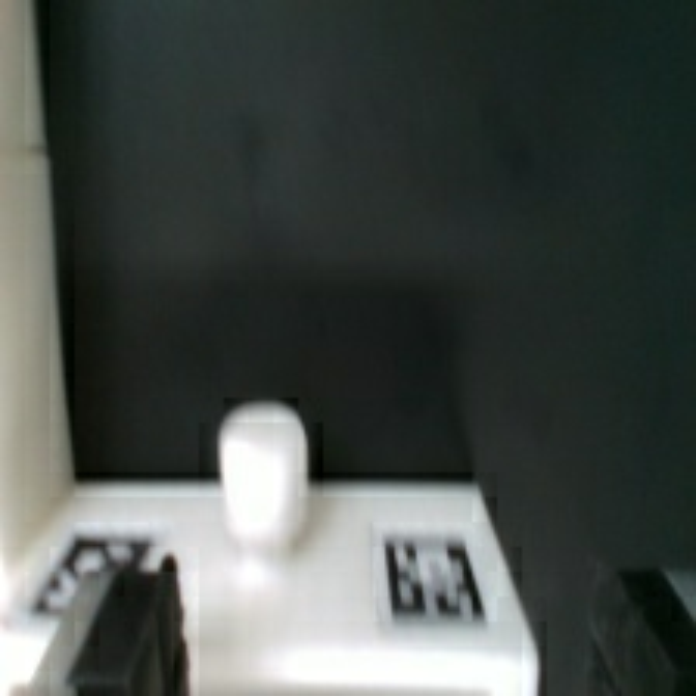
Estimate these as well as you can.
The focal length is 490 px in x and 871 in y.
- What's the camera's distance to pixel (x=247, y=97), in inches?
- 4.9 in
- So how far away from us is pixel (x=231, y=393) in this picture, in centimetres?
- 13.5 cm
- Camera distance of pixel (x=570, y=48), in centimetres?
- 12.3 cm
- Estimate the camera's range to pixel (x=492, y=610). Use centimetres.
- 10.7 cm
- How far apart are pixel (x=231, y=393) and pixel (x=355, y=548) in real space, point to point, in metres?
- 0.043 m
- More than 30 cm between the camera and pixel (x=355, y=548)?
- No
